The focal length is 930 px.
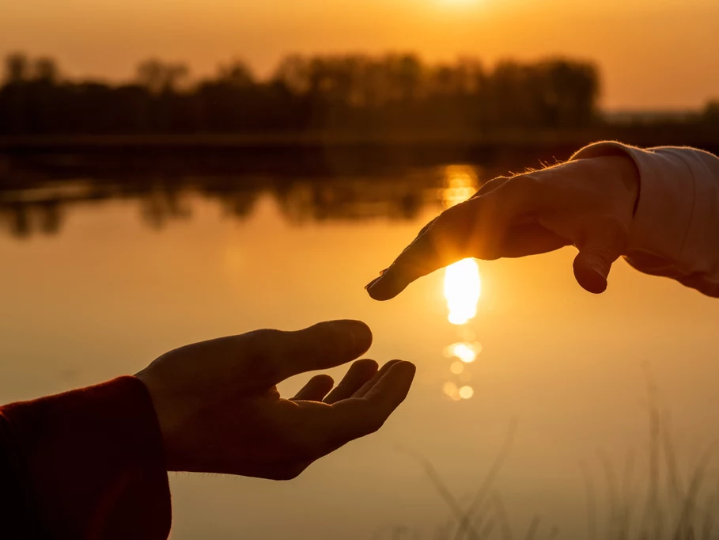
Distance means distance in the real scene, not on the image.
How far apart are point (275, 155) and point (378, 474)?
165ft

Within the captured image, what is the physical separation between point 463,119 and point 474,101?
2714mm

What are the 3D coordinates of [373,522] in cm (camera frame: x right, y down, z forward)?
(10, 177, 652)

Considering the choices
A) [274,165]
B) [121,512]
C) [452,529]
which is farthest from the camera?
[274,165]

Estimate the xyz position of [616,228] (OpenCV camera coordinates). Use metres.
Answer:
(0.45, -0.07, 1.62)

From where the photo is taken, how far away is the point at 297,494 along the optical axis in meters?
7.05

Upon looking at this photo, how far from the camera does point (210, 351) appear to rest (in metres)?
1.77

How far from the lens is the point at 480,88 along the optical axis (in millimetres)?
39129

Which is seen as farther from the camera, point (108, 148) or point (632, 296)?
point (108, 148)

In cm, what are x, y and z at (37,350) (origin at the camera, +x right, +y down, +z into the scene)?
(-385, 96, 1103)

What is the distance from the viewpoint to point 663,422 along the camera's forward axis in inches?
311

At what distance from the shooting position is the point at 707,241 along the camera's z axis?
5.79 feet

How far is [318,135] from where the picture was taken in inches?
2012

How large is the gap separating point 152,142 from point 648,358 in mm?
47741

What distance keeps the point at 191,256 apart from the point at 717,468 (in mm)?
13136

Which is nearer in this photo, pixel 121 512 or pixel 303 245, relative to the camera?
pixel 121 512

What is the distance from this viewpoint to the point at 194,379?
174 cm

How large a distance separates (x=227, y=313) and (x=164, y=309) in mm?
970

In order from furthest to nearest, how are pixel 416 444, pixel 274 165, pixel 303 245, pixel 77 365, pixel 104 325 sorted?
pixel 274 165, pixel 303 245, pixel 104 325, pixel 77 365, pixel 416 444

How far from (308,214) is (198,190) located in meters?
11.2

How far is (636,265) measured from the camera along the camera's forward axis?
1834mm

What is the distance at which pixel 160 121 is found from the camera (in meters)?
40.8

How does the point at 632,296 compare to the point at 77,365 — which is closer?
the point at 77,365
